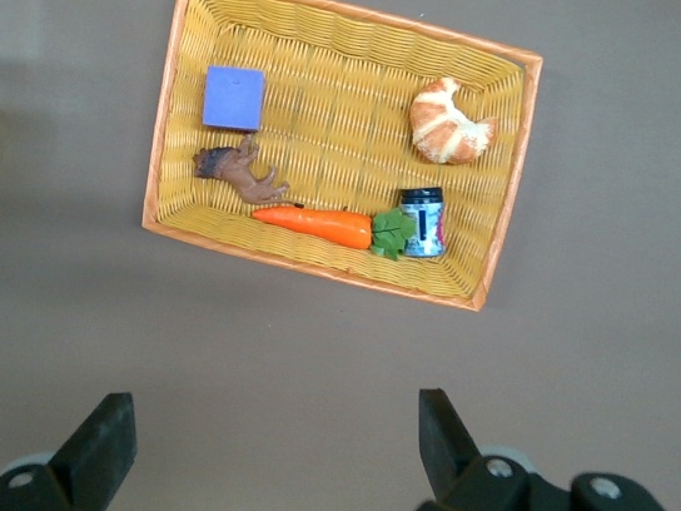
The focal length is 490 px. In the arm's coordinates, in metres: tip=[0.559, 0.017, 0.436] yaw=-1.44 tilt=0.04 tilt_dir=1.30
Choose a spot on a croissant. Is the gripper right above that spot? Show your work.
Croissant: at (446, 137)
Going straight down, the gripper lands at: (312, 237)
Offset right in the image ≈ 0.149 m
Offset up in the image ≈ 0.114 m
Image right, in the arm's axes = (cos(yaw), sin(yaw)) = (cos(-1.44), sin(-1.44)) = (0.130, -0.991)
Image up, in the arm's axes = (-sin(yaw), cos(yaw)) = (0.991, 0.130)
Move = offset right · image right + offset up · image up = 0.149 · (0.130, -0.991) + 0.114 · (0.991, 0.130) = (0.132, -0.133) m
New position = tip + move = (0.559, 0.017) + (0.132, -0.133) = (0.691, -0.116) m
Distance to move = √(0.132² + (-0.133)²) = 0.187 m
Lined up (within 0.02 m)? 0.187 ≥ 0.02, so no
